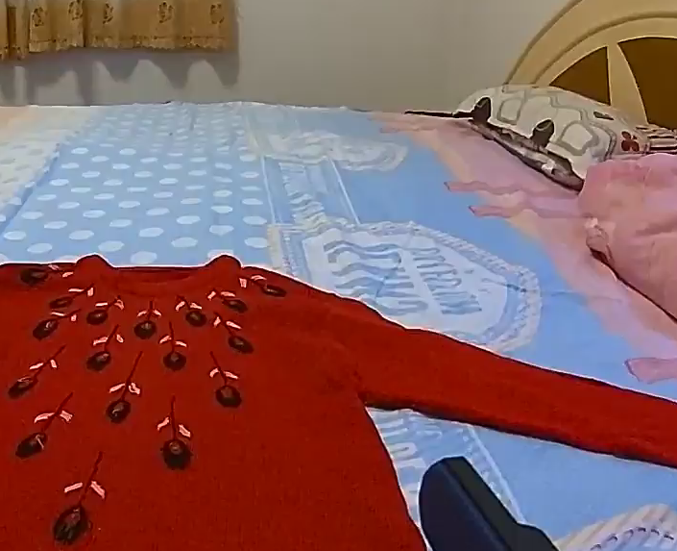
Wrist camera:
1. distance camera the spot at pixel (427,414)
44 centimeters
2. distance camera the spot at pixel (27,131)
108 centimeters
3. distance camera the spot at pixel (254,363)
48 centimeters
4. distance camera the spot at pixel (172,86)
225 centimeters
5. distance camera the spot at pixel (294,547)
29 centimeters
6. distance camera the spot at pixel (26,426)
36 centimeters
